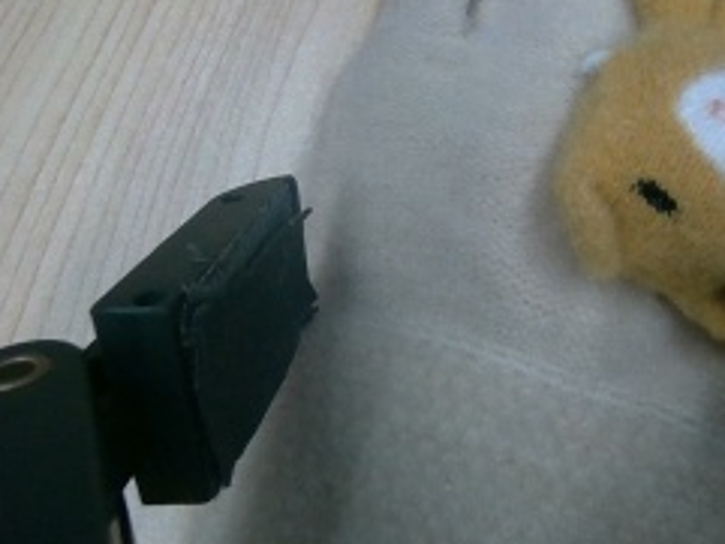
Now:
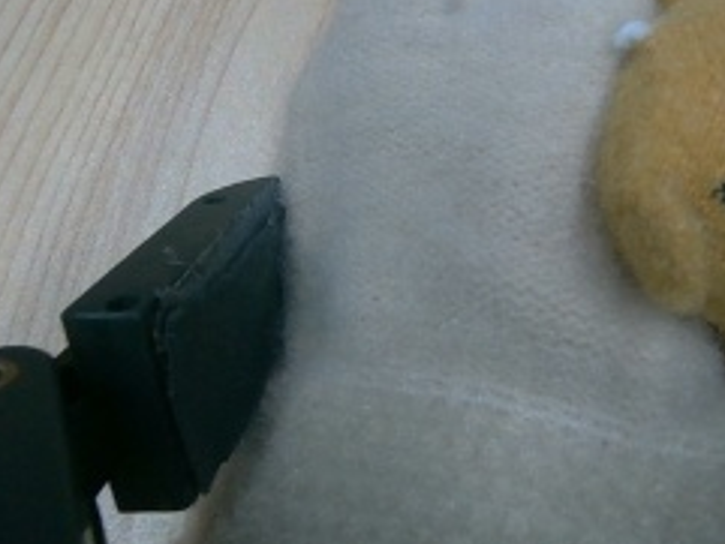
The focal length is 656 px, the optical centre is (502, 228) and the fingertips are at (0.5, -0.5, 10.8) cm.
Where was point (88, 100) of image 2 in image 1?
[177, 83]
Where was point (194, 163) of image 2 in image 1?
[266, 141]
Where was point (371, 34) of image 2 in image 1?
[401, 46]
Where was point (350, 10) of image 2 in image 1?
[386, 24]
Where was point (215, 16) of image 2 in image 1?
[283, 11]
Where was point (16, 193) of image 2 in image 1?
[120, 161]
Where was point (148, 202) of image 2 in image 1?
[229, 175]
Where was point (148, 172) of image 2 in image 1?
[228, 148]
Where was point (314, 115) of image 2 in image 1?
[348, 106]
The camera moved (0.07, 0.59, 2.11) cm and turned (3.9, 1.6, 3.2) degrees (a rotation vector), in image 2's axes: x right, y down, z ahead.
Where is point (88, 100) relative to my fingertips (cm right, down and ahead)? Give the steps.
Match in image 1: (177, 83)
Lens distortion: small
With the camera's turn undone = (177, 83) rotated by (-3.9, -1.6, -3.2) degrees = (151, 146)
Disparity in x = 151 - 88 = 63 px
Pixels from centre = 151 - 502 = -351 px
Depth = (focal length * move right - pixels from centre * move ahead) / disparity = (656 * 0.07 - (-351) * 2.11) / 63 = (45.92 - (-740.61)) / 63 = 786.53 / 63 = 12.5 cm
Right of the camera = (x - centre x) * depth / focal length = (88 - 502) * 12.5 / 656 = -7.9 cm
Down from the camera = (y - centre y) * depth / focal length = (100 - 228) * 12.5 / 656 = -2.4 cm
Offset = (right, down, depth) - fingertips = (-7.9, -2.4, 12.5) - (0.5, -0.5, 10.8) = (-8.4, -1.9, 1.7) cm
Between the fingers? no
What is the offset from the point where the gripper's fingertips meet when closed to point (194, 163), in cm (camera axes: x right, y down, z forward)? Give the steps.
Match in image 1: (266, 141)
Lens distortion: small
With the camera's turn undone = (266, 141) rotated by (-3.9, -1.6, -3.2) degrees = (243, 199)
Disparity in x = 243 - 194 = 49 px
Pixels from centre = 243 - 502 = -259 px
Depth = (focal length * move right - pixels from centre * move ahead) / disparity = (656 * 0.07 - (-259) * 2.11) / 49 = (45.92 - (-546.49)) / 49 = 592.41 / 49 = 12.1 cm
Right of the camera = (x - centre x) * depth / focal length = (194 - 502) * 12.1 / 656 = -5.7 cm
Down from the camera = (y - centre y) * depth / focal length = (163 - 228) * 12.1 / 656 = -1.2 cm
Offset = (right, down, depth) - fingertips = (-5.7, -1.2, 12.1) - (0.5, -0.5, 10.8) = (-6.2, -0.7, 1.3) cm
Between the fingers? no
